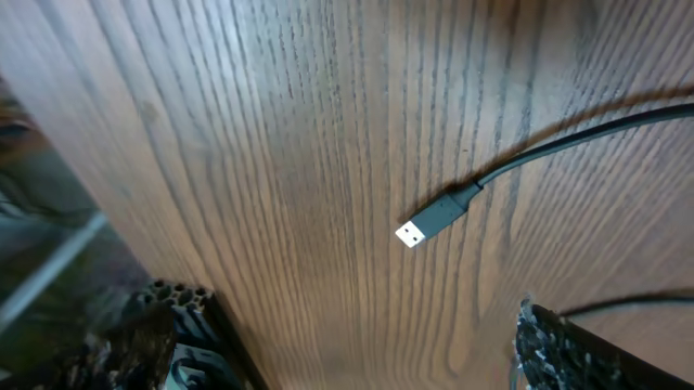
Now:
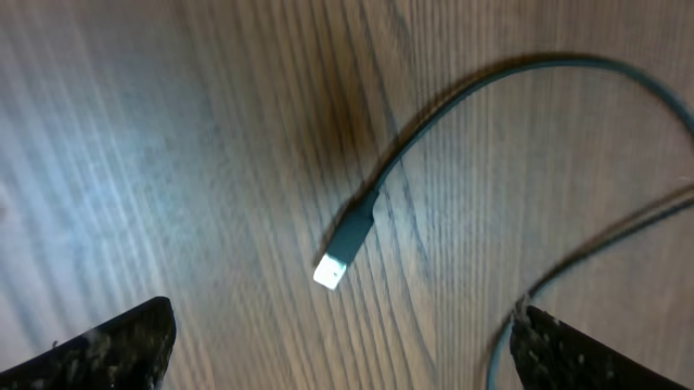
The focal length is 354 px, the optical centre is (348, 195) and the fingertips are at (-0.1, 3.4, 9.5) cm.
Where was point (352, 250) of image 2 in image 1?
[438, 228]
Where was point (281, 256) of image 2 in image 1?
[371, 206]
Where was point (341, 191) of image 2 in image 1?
[444, 172]
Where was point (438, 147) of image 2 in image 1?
[571, 159]
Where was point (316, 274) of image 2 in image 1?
[398, 231]
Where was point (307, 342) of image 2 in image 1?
[376, 270]
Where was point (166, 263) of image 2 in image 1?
[274, 185]
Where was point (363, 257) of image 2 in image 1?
[447, 230]
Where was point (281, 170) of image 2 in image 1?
[391, 139]
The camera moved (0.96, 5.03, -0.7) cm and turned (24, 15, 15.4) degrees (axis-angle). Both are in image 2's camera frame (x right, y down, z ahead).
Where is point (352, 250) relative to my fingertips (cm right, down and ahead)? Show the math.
Match in image 1: (438, 228)
Lens distortion: small
Without the rotation = (438, 228) rotated by (-24, -15, -15.4) degrees = (376, 372)
Parallax in y = 372 − 250 = 122 px
Pixels from centre = 372 − 195 = 177 px
Depth = (focal length × move down − pixels from centre × move ahead) ÷ parallax = (354 × 5.03 − 177 × (-0.7)) ÷ 122 = (1780.62 − (-123.9)) ÷ 122 = 1904.52 ÷ 122 = 15.6 cm
Right of the camera = (x − centre x) × depth ÷ focal length = (352 − 348) × 15.6 ÷ 354 = 0.2 cm
Down from the camera = (y − centre y) × depth ÷ focal length = (250 − 195) × 15.6 ÷ 354 = 2.4 cm
Offset = (right, down, depth) − fingertips = (0.2, 2.4, 15.6) − (-0.1, 3.4, 9.5) = (0.3, -1.0, 6.1) cm
Would closing now pinch that exact spot? no
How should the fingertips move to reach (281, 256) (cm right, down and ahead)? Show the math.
Match in image 1: (371, 206)
Lens distortion: small
Without the rotation = (371, 206) rotated by (-24, -15, -15.4) degrees = (299, 372)
Parallax in y = 372 − 256 = 116 px
Pixels from centre = 372 − 195 = 177 px
Depth = (focal length × move down − pixels from centre × move ahead) ÷ parallax = (354 × 5.03 − 177 × (-0.7)) ÷ 116 = (1780.62 − (-123.9)) ÷ 116 = 1904.52 ÷ 116 = 16.4 cm
Right of the camera = (x − centre x) × depth ÷ focal length = (281 − 348) × 16.4 ÷ 354 = -3.1 cm
Down from the camera = (y − centre y) × depth ÷ focal length = (256 − 195) × 16.4 ÷ 354 = 2.8 cm
Offset = (right, down, depth) − fingertips = (-3.1, 2.8, 16.4) − (-0.1, 3.4, 9.5) = (-3.0, -0.6, 6.9) cm
Would closing now pinch that exact spot? no
